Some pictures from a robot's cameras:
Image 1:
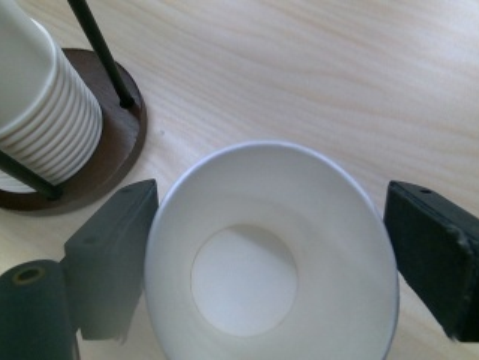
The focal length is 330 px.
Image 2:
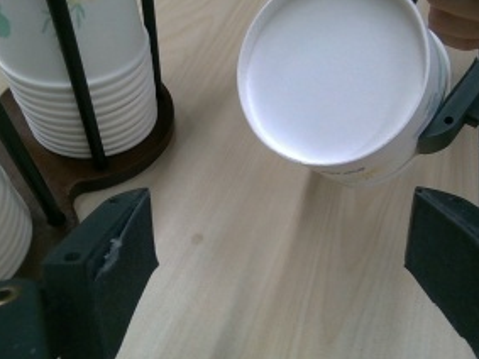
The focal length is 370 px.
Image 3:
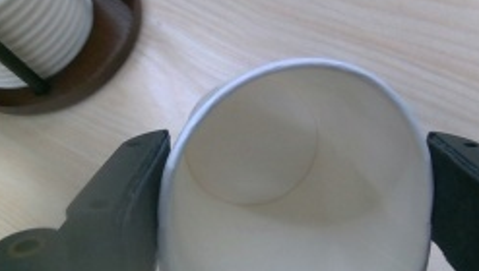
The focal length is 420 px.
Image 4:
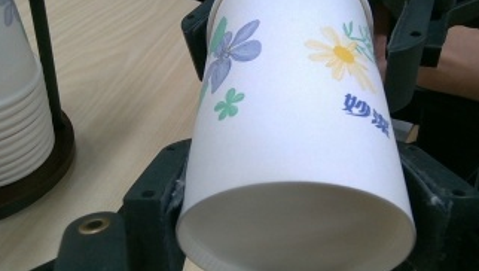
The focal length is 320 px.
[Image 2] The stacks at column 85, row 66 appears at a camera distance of 16 centimetres.
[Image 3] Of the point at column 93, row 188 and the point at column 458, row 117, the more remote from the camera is the point at column 458, row 117.
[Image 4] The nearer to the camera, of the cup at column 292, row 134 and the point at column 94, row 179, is the cup at column 292, row 134.
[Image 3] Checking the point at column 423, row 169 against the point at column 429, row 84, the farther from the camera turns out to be the point at column 429, row 84.
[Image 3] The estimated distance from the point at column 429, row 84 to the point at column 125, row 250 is 17 centimetres.
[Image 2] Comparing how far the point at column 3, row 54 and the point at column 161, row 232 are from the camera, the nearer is the point at column 3, row 54.
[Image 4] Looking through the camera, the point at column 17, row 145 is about 17 centimetres away.
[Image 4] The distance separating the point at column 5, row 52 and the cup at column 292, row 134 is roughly 15 centimetres.
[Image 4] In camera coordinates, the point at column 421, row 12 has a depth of 10 centimetres.
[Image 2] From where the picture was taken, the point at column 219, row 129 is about 25 centimetres away.
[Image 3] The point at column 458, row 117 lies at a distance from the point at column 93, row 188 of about 17 centimetres.
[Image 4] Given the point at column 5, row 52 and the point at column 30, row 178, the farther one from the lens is the point at column 30, row 178.
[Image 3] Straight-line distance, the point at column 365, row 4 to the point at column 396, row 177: 14 centimetres.
